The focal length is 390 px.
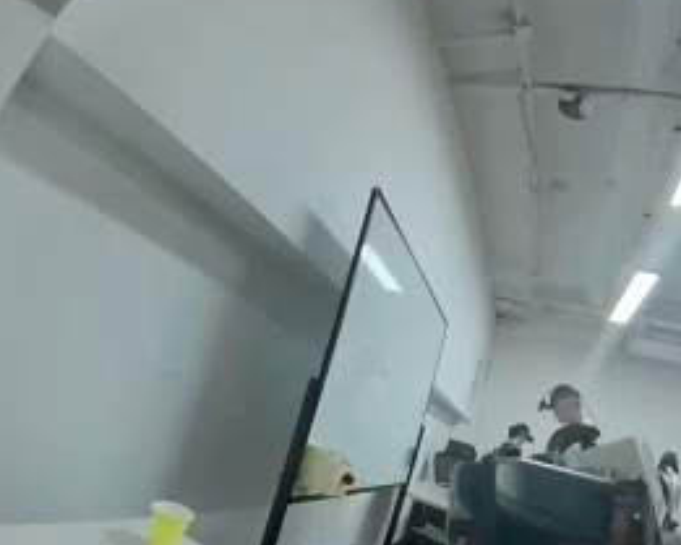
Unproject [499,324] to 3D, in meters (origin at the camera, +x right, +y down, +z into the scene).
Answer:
(2.352, 0.701, 5.612)

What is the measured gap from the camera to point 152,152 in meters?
0.76

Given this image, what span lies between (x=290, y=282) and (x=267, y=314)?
0.15m

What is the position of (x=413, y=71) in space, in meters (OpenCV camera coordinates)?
(0.351, -0.971, 1.874)

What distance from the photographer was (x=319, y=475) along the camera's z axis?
0.86m

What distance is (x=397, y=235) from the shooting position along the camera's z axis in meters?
1.34

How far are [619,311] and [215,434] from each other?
4838mm

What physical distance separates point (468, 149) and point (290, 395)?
2495 millimetres

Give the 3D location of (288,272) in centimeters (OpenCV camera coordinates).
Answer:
(-17.1, -0.3, 130.4)

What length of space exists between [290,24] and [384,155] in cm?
71.0

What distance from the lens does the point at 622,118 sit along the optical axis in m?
2.53

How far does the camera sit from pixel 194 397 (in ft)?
3.14

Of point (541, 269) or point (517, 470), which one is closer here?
point (517, 470)

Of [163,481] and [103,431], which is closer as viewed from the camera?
[103,431]

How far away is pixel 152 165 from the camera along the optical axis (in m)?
0.82

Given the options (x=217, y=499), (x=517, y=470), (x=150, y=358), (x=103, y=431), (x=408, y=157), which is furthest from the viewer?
(x=408, y=157)

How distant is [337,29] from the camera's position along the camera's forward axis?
122.4cm

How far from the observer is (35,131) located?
591mm

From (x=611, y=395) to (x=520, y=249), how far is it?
256.0cm

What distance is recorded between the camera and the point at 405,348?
1.55 m

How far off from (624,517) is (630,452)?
0.05 m

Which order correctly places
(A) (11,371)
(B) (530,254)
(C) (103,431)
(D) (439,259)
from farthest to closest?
(B) (530,254), (D) (439,259), (C) (103,431), (A) (11,371)

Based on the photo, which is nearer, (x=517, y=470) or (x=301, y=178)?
(x=517, y=470)
